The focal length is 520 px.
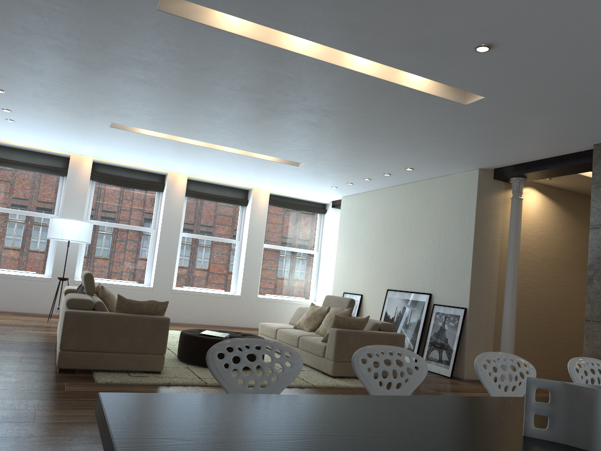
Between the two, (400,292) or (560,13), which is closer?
(560,13)

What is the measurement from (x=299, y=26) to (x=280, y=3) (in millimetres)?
319

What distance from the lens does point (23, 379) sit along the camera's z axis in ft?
14.8

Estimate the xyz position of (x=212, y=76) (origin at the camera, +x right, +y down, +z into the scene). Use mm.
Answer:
(-862, -1462, 5113)

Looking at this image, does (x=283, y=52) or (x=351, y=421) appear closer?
(x=351, y=421)

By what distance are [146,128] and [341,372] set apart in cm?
424

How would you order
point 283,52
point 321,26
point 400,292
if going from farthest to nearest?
point 400,292 > point 283,52 > point 321,26

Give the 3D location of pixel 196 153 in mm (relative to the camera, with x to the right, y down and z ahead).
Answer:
(-1711, -1181, 8548)

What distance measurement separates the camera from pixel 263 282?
11.7 meters

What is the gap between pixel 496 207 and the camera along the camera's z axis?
762 centimetres

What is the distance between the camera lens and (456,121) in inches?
222

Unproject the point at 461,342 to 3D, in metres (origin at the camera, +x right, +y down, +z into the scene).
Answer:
(2.27, 1.65, 7.34)

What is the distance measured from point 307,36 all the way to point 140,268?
769 centimetres

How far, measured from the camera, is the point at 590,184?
7760 mm

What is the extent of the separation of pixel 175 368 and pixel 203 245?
5664 millimetres

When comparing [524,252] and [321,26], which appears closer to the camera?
[321,26]

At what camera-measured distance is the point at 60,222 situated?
340 inches

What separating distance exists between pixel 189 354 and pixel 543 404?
16.4ft

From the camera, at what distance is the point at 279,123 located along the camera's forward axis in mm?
6388

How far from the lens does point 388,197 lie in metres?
9.55

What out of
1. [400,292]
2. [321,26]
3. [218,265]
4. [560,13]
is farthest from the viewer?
[218,265]

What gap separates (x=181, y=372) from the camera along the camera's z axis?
5498 millimetres

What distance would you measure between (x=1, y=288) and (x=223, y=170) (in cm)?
445
